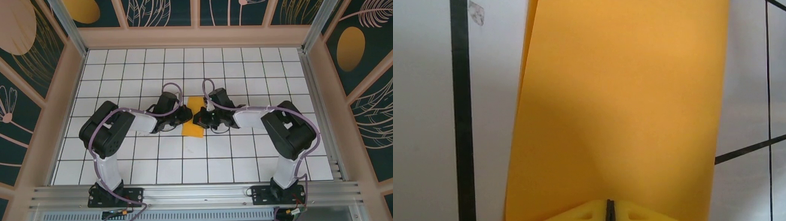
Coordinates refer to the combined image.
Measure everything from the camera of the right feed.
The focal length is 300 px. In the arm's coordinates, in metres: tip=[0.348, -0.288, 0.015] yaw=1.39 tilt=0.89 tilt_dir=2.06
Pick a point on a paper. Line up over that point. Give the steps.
Paper: pixel (622, 74)
Where the gripper would land: (596, 209)
Offset right in the picture: about 0.011 m
Offset up in the picture: about 0.046 m
Picture right, in the arm's axes = (cos(yaw), sin(yaw)) = (cos(1.39), sin(1.39)) = (0.180, 0.984)
Picture up, in the arm's axes = (-sin(yaw), cos(yaw)) = (-0.984, 0.180)
Move = offset right * picture right + offset up * picture up = 0.011 * (0.180, 0.984) + 0.046 * (-0.984, 0.180) = (-0.043, 0.019) m
Goal = tip + move = (0.348, -0.288) + (-0.043, 0.019) = (0.305, -0.269) m
Distance to move = sqrt((-0.043)^2 + 0.019^2) = 0.047 m
Lined up before moving (within 0.02 m)? 0.047 >= 0.02, so no
